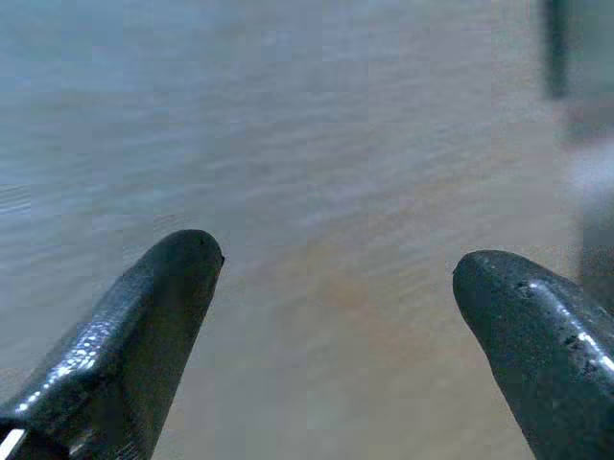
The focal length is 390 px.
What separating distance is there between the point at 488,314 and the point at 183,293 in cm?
6.6

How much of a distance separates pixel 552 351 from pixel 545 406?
0.011 metres

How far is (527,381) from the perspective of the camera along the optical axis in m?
0.071

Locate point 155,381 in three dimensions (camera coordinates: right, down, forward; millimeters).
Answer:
(-27, 29, 71)

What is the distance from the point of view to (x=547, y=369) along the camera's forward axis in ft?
0.213

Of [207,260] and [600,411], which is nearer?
[600,411]

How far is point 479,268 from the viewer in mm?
87

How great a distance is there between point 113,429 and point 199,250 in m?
0.042

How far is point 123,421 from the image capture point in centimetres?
6.2

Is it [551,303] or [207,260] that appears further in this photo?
[207,260]

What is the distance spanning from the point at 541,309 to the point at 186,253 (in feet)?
0.235

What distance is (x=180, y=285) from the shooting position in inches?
3.15

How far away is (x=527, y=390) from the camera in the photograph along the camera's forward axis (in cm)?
7.1

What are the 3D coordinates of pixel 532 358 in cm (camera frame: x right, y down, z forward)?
(4.1, 2.4, 6.9)

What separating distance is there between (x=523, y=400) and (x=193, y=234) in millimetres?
79

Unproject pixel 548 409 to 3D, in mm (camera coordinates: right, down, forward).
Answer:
(41, 31, 66)

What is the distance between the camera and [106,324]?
0.201 ft

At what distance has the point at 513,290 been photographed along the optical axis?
0.075m

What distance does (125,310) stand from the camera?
0.064 metres

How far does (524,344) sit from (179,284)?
6.8 cm

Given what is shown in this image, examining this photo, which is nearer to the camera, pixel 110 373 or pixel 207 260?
pixel 110 373
